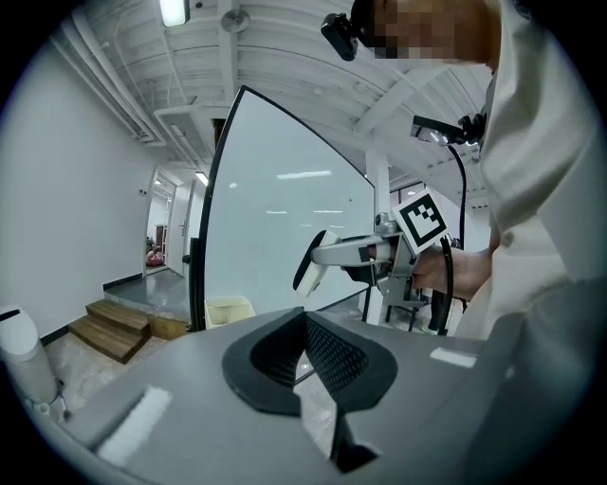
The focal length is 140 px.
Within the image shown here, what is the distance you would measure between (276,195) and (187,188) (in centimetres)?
334.4

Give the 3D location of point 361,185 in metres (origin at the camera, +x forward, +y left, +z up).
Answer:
(0.983, -0.437, 0.411)

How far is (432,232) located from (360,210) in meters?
0.894

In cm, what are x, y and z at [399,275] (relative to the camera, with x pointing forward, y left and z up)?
(16.0, -12.3, -4.5)

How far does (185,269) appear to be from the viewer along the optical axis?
237.4 cm

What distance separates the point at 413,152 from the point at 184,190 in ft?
15.454

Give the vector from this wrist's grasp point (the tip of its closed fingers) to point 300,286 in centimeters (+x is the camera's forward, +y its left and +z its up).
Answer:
(11.5, 1.3, -2.2)

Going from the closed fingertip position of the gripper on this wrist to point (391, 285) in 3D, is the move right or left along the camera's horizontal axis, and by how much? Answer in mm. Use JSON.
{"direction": "right", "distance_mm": 119}

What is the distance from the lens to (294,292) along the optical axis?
56.2 centimetres

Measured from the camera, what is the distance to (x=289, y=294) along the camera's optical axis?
545 millimetres

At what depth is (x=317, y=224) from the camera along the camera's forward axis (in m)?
0.646

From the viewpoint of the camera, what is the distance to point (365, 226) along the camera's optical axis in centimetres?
103.9

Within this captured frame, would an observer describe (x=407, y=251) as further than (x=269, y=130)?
No

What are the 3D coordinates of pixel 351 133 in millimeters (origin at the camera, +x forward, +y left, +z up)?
(1603, -649, 1443)

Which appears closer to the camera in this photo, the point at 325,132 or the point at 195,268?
the point at 195,268

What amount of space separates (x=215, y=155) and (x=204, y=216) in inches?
7.12

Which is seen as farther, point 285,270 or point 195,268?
point 285,270

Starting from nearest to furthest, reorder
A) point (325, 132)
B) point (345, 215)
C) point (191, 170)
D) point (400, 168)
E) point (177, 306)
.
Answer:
point (345, 215)
point (177, 306)
point (325, 132)
point (400, 168)
point (191, 170)

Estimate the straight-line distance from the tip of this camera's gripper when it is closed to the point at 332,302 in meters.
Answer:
0.736

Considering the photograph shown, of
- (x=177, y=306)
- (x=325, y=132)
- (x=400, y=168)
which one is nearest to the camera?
(x=177, y=306)

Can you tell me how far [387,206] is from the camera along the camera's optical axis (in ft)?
5.734

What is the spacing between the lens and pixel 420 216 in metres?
0.147

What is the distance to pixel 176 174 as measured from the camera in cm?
257.7

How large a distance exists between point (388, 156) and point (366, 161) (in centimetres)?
42.5

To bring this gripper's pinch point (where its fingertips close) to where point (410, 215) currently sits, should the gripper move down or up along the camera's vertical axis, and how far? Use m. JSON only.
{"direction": "up", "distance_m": 0.084}

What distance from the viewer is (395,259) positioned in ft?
0.526

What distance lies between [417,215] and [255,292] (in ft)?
1.532
